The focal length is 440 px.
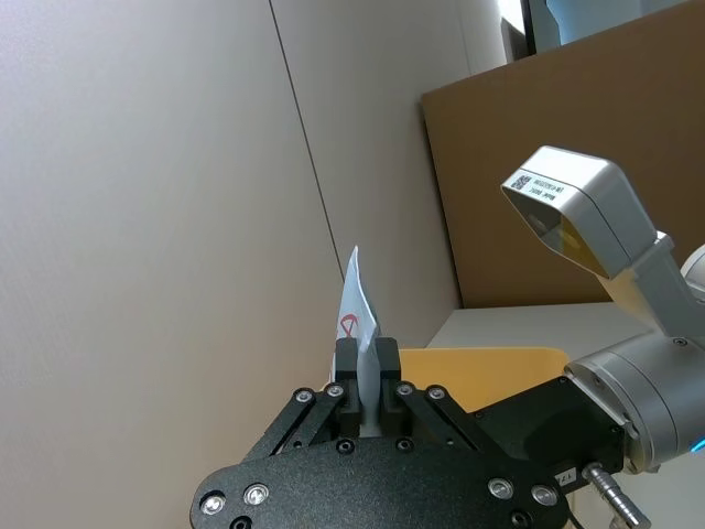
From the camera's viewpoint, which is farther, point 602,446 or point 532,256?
point 532,256

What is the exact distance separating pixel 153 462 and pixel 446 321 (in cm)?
72.7

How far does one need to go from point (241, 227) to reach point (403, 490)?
43.7 centimetres

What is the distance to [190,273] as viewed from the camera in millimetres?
444

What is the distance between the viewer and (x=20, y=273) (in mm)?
319

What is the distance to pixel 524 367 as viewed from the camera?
55.7 cm

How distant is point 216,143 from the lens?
48.8 cm

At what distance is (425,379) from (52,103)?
53.6 cm

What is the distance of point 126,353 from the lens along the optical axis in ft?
1.243

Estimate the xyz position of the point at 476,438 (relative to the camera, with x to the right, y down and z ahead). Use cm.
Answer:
(4.1, 5.6, 14.0)

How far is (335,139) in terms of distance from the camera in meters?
0.691

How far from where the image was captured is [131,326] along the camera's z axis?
386 millimetres

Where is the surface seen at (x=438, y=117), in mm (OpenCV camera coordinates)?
(193, -329, 953)

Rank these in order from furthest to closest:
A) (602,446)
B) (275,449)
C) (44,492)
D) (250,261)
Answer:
1. (250,261)
2. (44,492)
3. (602,446)
4. (275,449)

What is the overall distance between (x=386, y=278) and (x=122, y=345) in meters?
0.488

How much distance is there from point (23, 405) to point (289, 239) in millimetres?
336

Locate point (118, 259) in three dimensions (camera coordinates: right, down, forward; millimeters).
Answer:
(-206, -6, 381)

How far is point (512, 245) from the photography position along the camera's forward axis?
3.120ft

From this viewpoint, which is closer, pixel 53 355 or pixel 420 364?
pixel 53 355

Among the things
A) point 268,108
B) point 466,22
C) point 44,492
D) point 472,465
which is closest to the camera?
point 472,465

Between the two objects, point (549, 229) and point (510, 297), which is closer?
point (549, 229)

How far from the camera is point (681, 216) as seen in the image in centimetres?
76.7

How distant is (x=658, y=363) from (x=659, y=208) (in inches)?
28.65
